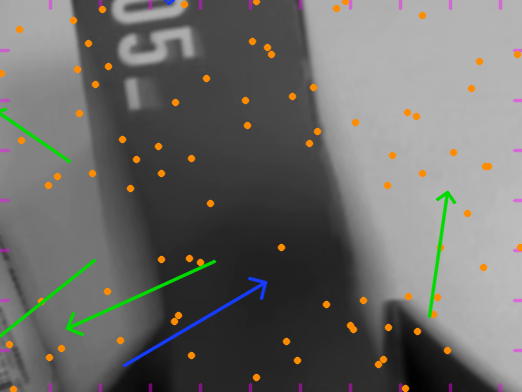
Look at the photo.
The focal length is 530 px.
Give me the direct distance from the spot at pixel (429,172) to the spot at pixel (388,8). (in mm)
44 millimeters
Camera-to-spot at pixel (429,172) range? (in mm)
136 millimeters
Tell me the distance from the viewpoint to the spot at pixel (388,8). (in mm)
141 millimeters
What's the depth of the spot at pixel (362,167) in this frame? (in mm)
136 millimeters
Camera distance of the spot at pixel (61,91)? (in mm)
135 millimeters
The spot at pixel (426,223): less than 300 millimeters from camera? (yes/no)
yes
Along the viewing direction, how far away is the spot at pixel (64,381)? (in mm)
126 millimeters
